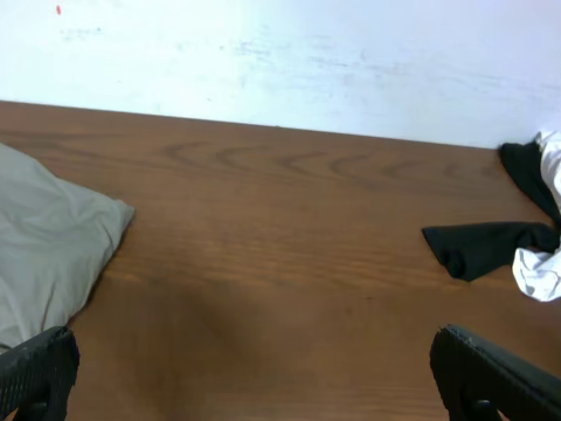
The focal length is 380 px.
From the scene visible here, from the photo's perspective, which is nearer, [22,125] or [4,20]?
[4,20]

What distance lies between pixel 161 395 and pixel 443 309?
382 millimetres

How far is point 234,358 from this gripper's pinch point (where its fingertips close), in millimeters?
357

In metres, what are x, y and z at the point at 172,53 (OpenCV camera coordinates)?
(-0.176, -0.255, 0.603)

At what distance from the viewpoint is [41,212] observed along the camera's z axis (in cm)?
42.9

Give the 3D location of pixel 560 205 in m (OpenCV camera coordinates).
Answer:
(0.512, -0.010, 0.723)

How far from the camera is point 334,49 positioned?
0.635 metres

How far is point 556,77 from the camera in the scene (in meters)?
0.732

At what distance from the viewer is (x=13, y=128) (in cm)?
58.3

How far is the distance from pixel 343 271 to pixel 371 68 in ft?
1.194

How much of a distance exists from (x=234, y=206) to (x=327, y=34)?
315 mm

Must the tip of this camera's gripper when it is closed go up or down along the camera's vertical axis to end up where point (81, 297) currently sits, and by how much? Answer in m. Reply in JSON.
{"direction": "down", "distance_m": 0.060}

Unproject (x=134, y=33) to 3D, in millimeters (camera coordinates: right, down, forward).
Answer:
(-226, -274, 572)

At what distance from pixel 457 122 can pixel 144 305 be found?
68.3cm

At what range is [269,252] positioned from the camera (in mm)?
533

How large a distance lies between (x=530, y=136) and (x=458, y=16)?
0.361 m

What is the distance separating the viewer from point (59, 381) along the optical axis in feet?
0.275

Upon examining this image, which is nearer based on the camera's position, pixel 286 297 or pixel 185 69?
pixel 286 297

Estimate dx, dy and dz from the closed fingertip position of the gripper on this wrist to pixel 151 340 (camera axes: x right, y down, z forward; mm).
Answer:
(-138, 112, 319)

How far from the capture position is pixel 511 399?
0.233 ft

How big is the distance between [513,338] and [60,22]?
0.788 m

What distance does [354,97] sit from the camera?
2.330 feet

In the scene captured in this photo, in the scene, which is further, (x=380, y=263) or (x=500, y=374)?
(x=380, y=263)

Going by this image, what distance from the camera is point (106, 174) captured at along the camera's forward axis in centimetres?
56.1

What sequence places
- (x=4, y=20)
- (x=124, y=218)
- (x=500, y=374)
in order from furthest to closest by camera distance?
(x=4, y=20)
(x=124, y=218)
(x=500, y=374)

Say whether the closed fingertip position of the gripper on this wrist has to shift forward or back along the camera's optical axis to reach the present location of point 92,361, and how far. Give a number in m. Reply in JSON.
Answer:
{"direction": "forward", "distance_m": 0.291}

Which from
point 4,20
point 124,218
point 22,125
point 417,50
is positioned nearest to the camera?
point 124,218
